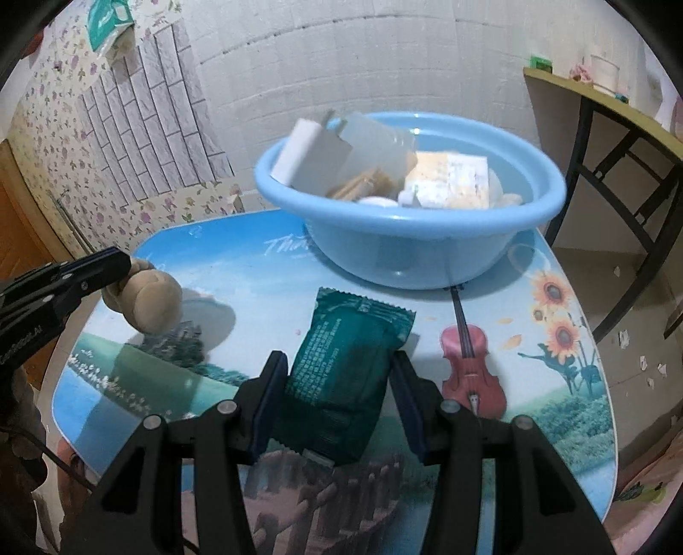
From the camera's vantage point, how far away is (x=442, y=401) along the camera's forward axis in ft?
0.250

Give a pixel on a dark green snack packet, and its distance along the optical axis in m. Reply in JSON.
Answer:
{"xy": [358, 316], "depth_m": 0.114}

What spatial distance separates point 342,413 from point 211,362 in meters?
0.134

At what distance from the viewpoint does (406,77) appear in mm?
473

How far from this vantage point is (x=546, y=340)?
0.146 metres

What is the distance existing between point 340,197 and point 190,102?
74.9 centimetres

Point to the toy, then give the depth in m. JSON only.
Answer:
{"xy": [149, 299], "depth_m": 0.125}

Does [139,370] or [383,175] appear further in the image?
[139,370]

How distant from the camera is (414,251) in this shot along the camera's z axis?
0.467 ft

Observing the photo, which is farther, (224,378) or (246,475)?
(224,378)

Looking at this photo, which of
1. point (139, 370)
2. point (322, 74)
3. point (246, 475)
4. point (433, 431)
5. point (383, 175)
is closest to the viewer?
point (433, 431)

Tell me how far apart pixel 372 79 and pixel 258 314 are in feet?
2.052

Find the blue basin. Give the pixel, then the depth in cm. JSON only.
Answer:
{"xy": [409, 255], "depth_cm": 14.7}

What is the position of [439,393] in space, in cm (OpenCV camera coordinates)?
(3.5, 3.7, 8.2)

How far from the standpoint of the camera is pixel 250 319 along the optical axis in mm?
204

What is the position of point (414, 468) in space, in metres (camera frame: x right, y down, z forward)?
(0.041, 0.098, 0.114)

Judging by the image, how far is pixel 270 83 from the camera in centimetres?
50.8

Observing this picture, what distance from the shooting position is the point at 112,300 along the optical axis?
0.132 m

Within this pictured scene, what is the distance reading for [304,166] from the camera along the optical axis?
0.145 metres

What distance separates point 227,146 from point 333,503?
0.841 metres
